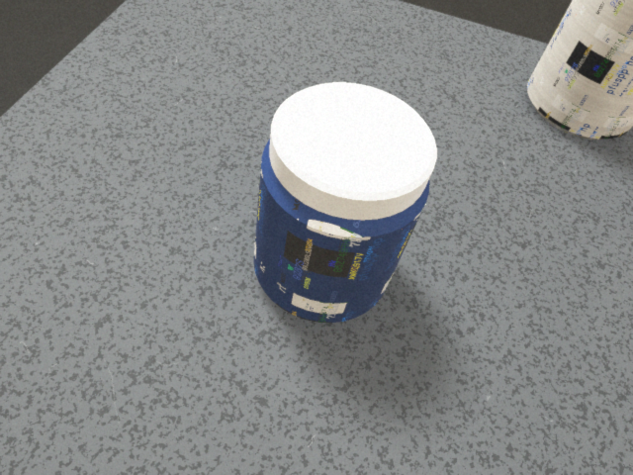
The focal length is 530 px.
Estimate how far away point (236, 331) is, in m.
0.251
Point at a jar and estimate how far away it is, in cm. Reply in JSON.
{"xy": [338, 198], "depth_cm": 18.8}
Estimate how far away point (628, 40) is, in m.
0.315
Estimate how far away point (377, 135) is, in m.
0.206
